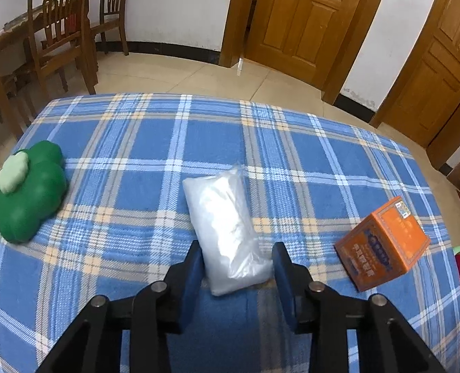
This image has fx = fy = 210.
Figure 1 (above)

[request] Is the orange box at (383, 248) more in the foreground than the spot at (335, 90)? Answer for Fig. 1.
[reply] yes
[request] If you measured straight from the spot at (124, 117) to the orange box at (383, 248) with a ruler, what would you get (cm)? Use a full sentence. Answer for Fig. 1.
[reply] The 3D distance between the spot at (124, 117) and the orange box at (383, 248) comes to 24.7cm.
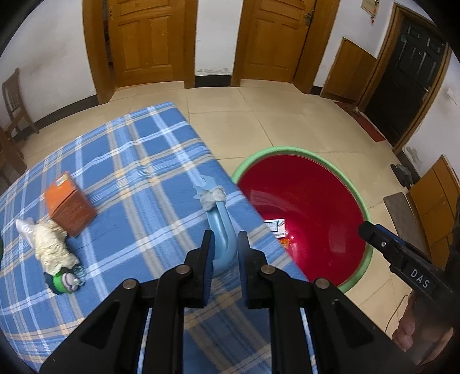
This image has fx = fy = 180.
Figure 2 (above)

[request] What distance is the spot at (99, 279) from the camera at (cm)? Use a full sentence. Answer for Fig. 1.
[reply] The spot at (99, 279) has a depth from the camera of 10.5cm.
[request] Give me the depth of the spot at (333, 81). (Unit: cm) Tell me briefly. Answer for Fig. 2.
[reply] From the lens, the spot at (333, 81) is about 157.5cm away.
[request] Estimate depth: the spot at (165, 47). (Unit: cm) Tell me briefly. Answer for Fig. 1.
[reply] The spot at (165, 47) appears at a camera distance of 153.6cm.
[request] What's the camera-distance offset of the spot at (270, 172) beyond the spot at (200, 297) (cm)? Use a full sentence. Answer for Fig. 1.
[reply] Subtracting the depth of the spot at (200, 297) from that of the spot at (270, 172) gives 6.5cm.
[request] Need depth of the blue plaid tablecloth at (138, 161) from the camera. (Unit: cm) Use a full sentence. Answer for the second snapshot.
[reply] Along the camera's viewing axis, the blue plaid tablecloth at (138, 161) is 21.1cm out.
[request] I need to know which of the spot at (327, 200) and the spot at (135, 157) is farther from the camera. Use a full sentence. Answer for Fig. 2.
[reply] Ranking the spot at (327, 200) and the spot at (135, 157) by depth, the farther comes out as the spot at (327, 200).
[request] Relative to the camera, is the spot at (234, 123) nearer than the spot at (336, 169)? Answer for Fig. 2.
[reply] no
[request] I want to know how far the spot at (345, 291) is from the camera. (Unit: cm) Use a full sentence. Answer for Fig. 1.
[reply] The spot at (345, 291) has a depth from the camera of 11.9cm.
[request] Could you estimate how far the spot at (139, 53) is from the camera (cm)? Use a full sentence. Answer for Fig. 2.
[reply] Relative to the camera, the spot at (139, 53) sits at a depth of 119.4cm.
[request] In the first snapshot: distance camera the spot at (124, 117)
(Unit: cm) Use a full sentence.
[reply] Looking through the camera, the spot at (124, 117) is about 19.4cm away.
